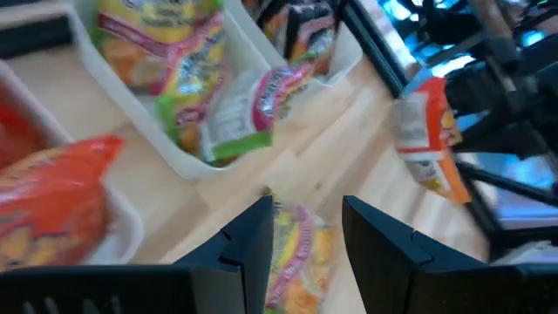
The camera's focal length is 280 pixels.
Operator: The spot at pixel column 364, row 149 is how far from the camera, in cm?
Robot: 51.2 cm
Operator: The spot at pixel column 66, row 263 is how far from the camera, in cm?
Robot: 16.5 cm
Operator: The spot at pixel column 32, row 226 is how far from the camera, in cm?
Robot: 14.4 cm
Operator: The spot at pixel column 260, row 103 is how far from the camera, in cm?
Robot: 21.9 cm
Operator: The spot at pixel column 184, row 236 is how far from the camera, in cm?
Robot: 29.2 cm
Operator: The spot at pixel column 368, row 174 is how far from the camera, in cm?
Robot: 49.9 cm
